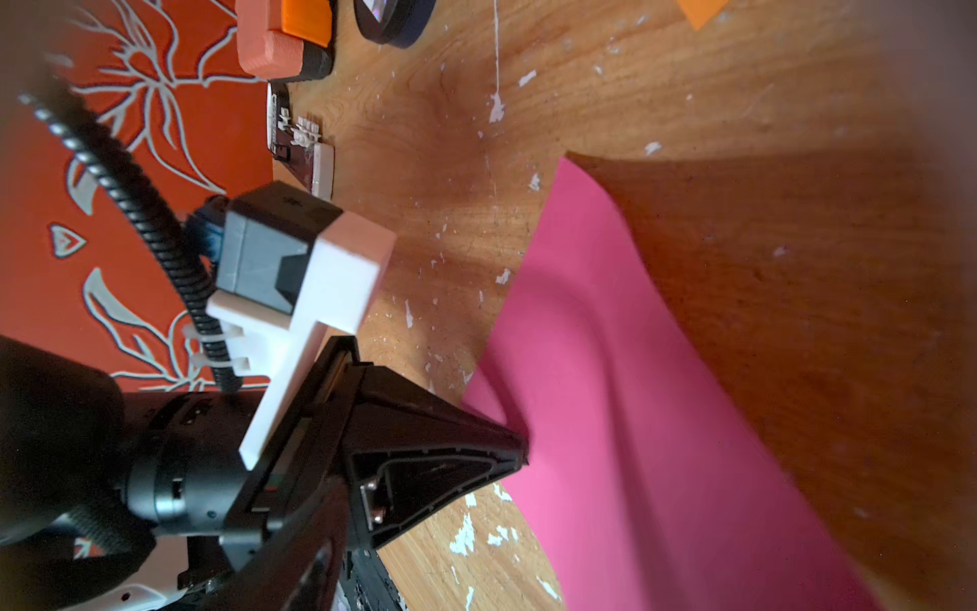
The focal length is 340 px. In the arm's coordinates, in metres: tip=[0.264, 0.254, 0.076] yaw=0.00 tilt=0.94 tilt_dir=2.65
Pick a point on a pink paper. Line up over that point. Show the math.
Pink paper: at (632, 531)
Where the gripper would land: (601, 432)
Gap right in the image ≈ 0.032 m
Gap up in the image ≈ -0.001 m
Image right, in the arm's axes = (cos(yaw), sin(yaw)) = (cos(0.00), sin(0.00)) = (1.000, 0.000)
Image up, in the arm's axes = (-sin(yaw), cos(yaw)) = (0.000, 1.000)
Move = gap right · image right + gap up · image up = 0.032 · (1.000, 0.000) + (-0.001) · (0.000, 1.000) = (0.032, -0.001) m
Target = tip + move = (0.264, 0.254) + (0.032, -0.001) = (0.296, 0.253) m
Distance to move = √(0.032² + (-0.001)²) = 0.032 m
Lined up to begin with (within 0.02 m)? 0.032 ≥ 0.02, so no
